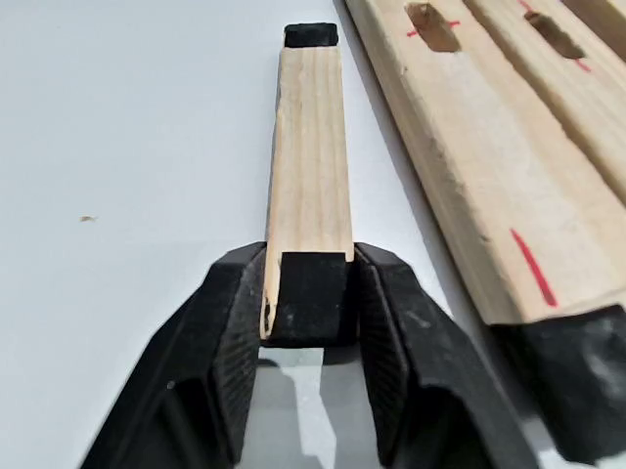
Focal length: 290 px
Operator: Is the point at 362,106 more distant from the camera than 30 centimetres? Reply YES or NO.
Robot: NO
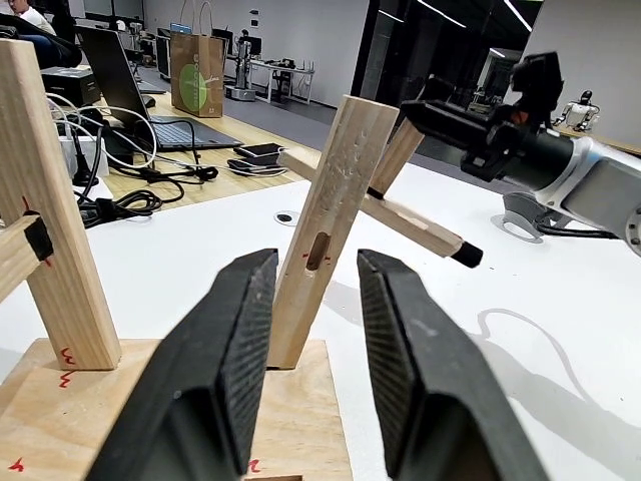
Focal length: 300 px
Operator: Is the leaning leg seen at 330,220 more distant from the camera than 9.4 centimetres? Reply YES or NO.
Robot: YES
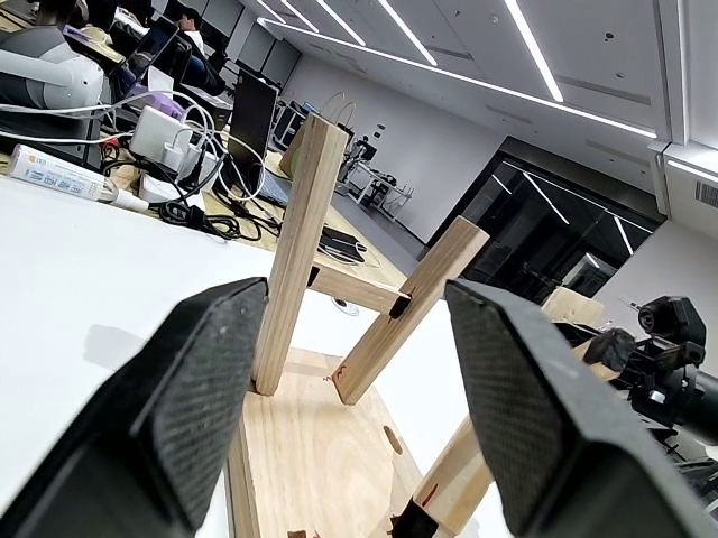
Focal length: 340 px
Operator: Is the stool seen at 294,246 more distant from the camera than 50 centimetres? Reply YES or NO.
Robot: NO
